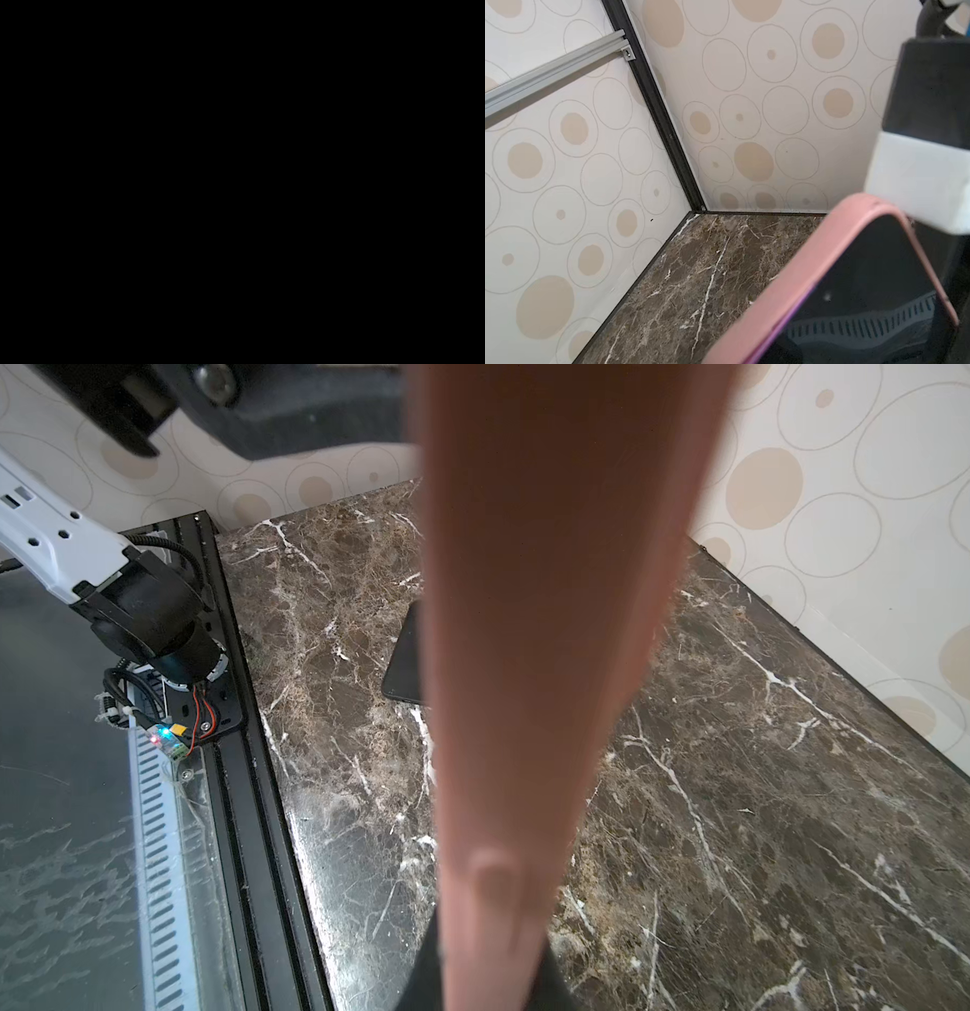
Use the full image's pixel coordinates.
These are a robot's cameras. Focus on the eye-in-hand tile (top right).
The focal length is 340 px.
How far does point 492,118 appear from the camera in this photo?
0.579 metres

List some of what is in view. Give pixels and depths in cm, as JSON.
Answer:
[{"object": "pink phone case", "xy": [767, 308], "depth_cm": 8.6}]

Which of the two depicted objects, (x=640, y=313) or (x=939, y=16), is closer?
(x=939, y=16)

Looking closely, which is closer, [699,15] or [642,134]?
[699,15]

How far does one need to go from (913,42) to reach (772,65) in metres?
0.623

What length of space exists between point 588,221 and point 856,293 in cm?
70.9

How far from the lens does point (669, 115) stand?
0.873m

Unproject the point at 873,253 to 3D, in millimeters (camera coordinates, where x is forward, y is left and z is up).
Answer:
(88, -39, -18)

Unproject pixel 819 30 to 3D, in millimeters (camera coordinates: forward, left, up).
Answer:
(610, -166, 252)

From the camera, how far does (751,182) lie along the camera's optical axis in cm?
87.2

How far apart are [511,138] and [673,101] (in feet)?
1.173

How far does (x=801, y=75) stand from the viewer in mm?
669

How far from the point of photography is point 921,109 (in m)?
0.089

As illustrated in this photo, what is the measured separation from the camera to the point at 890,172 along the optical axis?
9.6 cm

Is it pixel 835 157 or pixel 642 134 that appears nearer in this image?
pixel 835 157

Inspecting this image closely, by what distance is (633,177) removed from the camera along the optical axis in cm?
82.1

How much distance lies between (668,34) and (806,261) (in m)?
0.756

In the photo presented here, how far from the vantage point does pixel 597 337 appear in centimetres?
67.6
